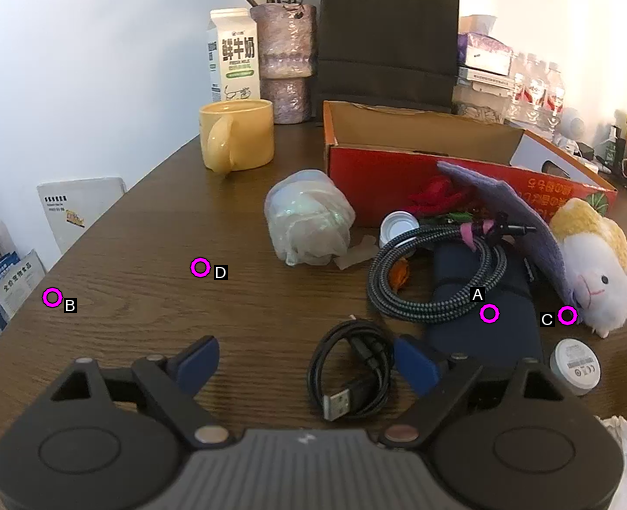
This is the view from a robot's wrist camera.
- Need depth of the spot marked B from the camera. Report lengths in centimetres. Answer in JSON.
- {"answer_cm": 19.9}
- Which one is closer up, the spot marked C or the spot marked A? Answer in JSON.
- {"answer": "spot marked A"}
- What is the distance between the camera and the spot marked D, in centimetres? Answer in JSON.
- {"answer_cm": 23.5}
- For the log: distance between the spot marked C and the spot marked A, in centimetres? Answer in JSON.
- {"answer_cm": 10.5}
